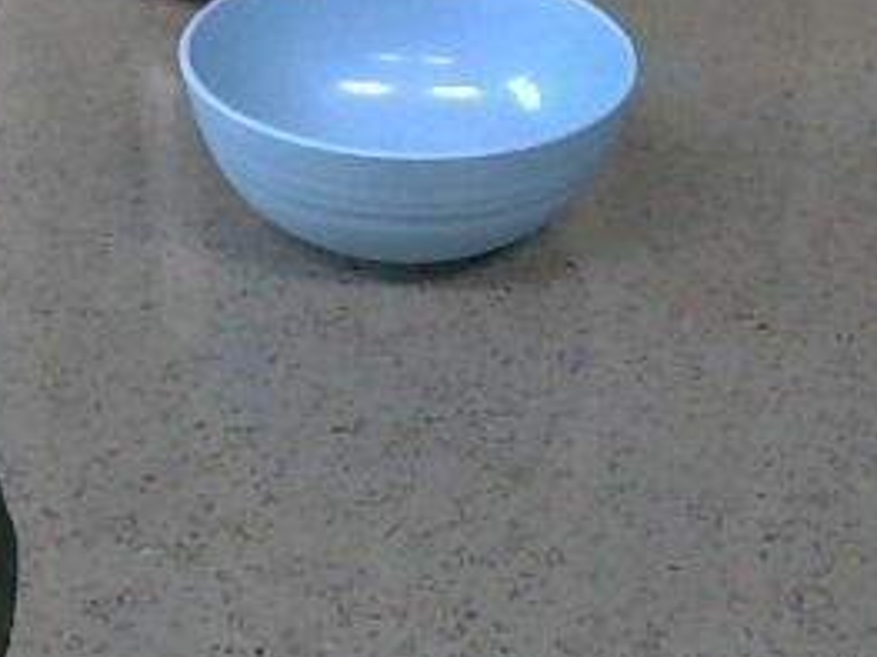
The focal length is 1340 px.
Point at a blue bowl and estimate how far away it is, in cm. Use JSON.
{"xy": [408, 111], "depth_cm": 44.9}
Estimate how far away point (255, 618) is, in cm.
27.8
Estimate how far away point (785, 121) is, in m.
0.487
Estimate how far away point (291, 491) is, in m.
0.311
